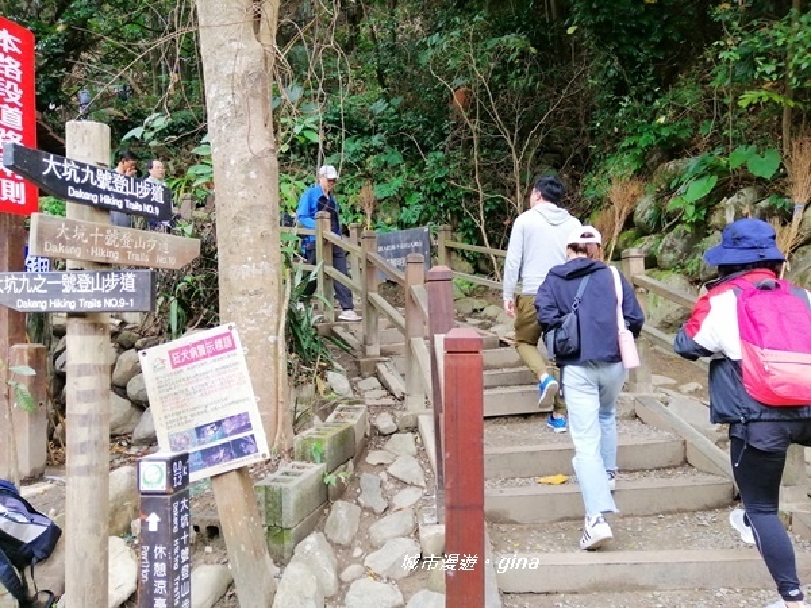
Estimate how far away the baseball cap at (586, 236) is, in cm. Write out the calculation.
Edge pixels: (568, 237), (601, 238)
Real size ≈ 17.3 cm
Size in the image = √((601 − 568)² + (238 − 237)²) = 33 px
Focal length ≈ 610 px
Distance = focal length × real size ÷ size in the image = 610 × 17.3 ÷ 33 = 319.8 cm
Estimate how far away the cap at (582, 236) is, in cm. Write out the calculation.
Edge pixels: (568, 237), (601, 238)
Real size ≈ 17.5 cm
Size in the image = √((601 − 568)² + (238 − 237)²) = 33 px
Distance = focal length × real size ÷ size in the image = 610 × 17.5 ÷ 33 = 323.5 cm
